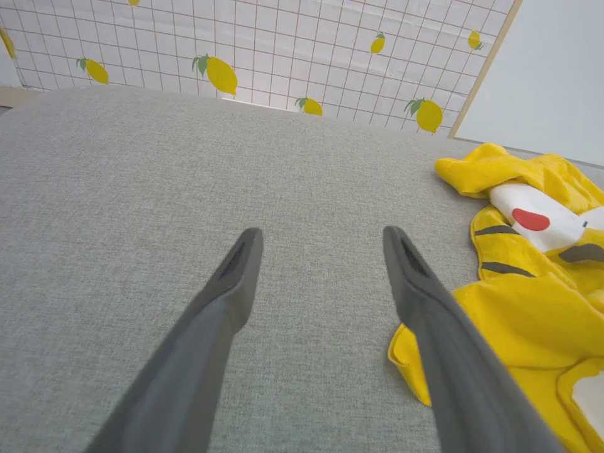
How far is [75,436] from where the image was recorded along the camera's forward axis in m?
0.13

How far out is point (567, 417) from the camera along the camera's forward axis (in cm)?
15.4

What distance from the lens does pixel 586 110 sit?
992 millimetres

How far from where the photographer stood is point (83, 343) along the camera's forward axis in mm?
153

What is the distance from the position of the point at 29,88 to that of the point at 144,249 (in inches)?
40.93

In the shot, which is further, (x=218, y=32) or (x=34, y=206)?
(x=218, y=32)

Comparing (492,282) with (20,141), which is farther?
(20,141)

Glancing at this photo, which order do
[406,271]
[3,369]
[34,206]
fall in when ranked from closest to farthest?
[406,271] < [3,369] < [34,206]

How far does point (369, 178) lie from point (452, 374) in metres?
0.23

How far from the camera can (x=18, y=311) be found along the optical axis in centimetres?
16.0

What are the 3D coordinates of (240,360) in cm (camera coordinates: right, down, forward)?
(-3.1, 6.7, 15.7)

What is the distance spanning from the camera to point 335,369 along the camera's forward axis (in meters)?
0.16

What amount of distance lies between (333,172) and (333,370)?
17.5 centimetres

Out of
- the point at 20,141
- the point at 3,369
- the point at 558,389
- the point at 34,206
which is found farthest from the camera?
the point at 20,141

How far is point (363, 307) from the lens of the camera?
7.33 inches

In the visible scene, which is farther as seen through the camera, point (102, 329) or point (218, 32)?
point (218, 32)

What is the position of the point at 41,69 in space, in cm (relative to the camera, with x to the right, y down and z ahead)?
(-71.8, -43.2, 82.0)

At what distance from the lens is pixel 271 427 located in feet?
0.46

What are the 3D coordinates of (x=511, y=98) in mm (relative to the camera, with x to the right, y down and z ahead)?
(700, -429, 980)

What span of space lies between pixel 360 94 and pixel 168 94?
1.921 feet

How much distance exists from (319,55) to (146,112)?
0.58 metres

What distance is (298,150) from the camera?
305 mm

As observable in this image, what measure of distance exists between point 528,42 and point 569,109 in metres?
0.31
